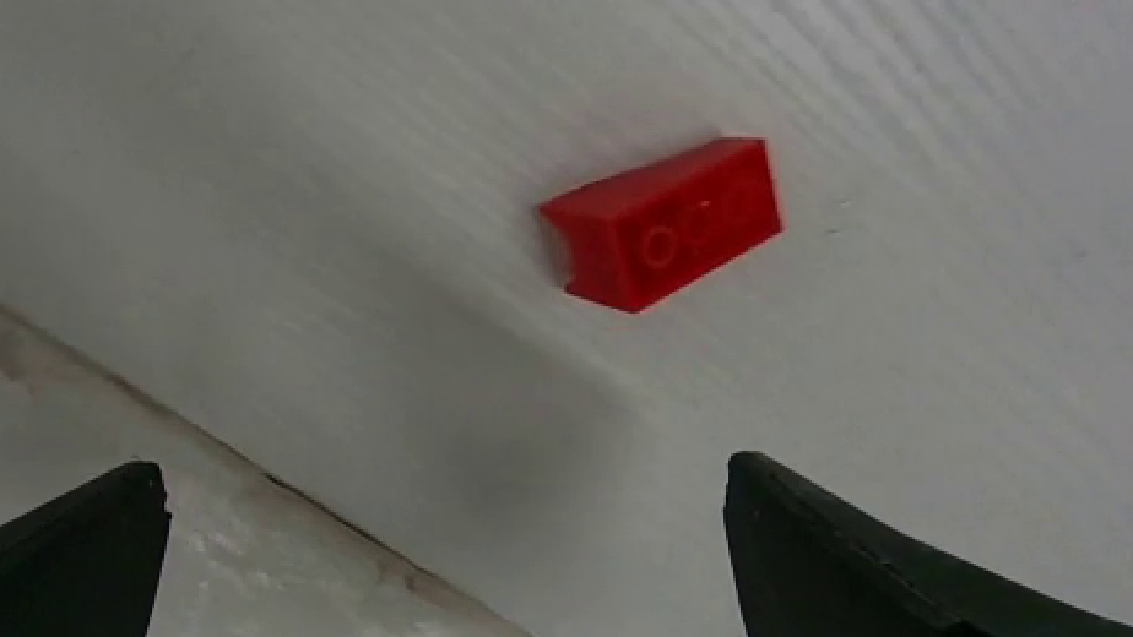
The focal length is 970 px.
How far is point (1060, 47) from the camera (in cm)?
15.9
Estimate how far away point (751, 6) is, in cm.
15.0
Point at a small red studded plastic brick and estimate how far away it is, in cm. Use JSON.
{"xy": [651, 229], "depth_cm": 14.5}
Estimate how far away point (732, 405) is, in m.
0.18
